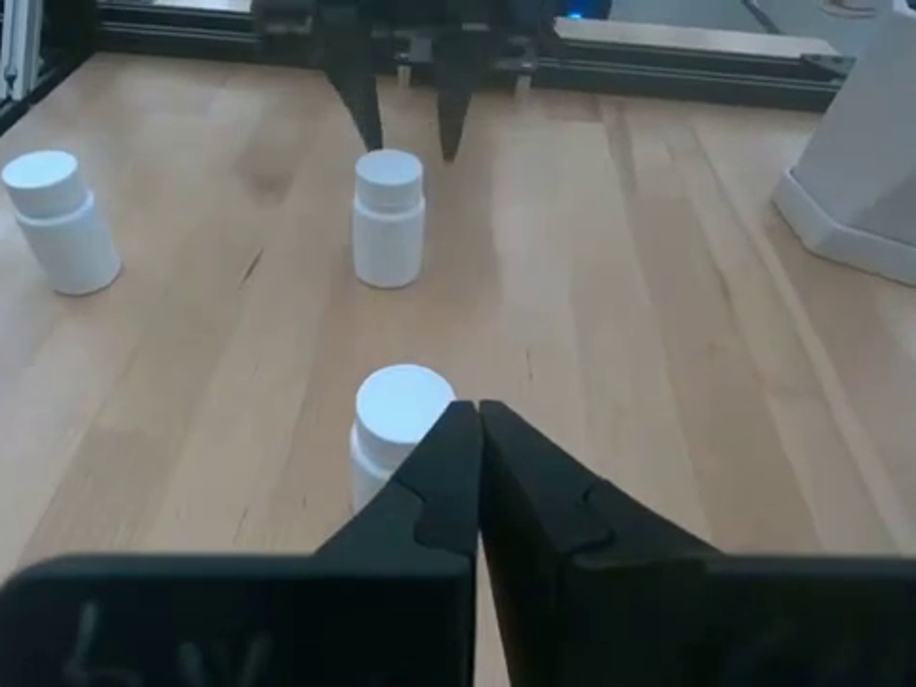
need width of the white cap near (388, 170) 32 mm.
